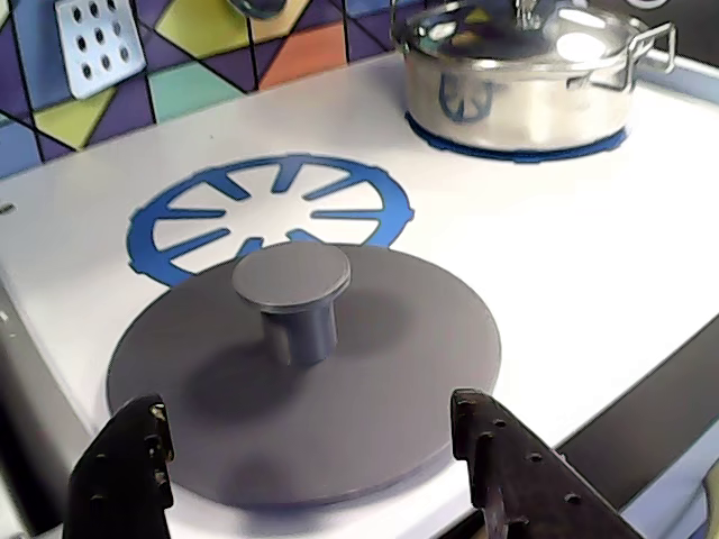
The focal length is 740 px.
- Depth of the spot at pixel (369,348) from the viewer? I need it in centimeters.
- Maybe 17.3 centimeters.
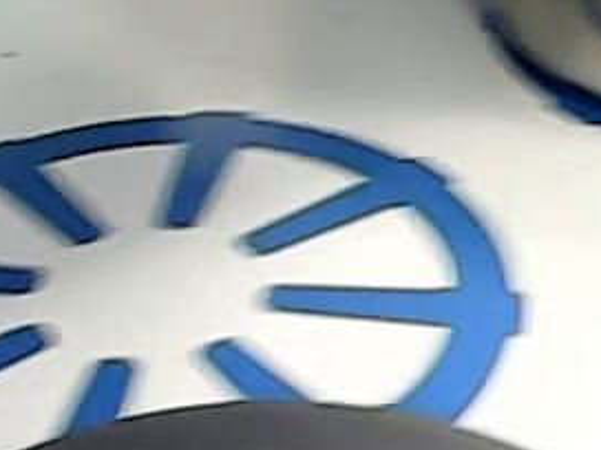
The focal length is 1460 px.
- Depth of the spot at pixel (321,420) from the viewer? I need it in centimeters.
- Maybe 15.3 centimeters.
